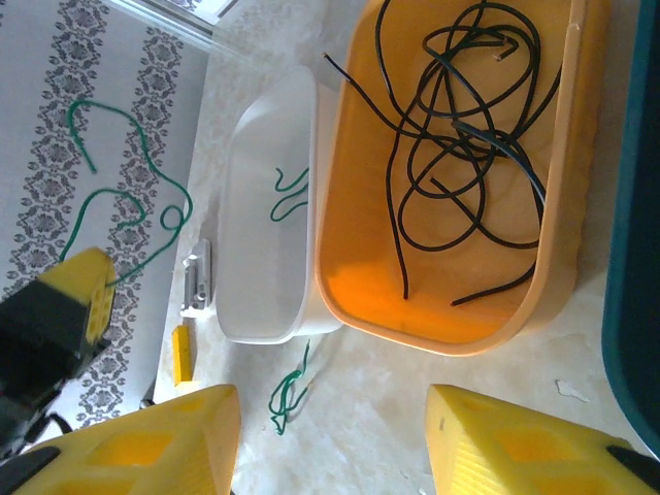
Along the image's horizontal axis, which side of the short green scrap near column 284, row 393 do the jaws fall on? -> Right
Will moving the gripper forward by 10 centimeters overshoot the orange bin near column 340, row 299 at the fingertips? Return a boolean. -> False
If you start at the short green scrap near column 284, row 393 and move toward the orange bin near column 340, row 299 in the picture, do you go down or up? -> Up
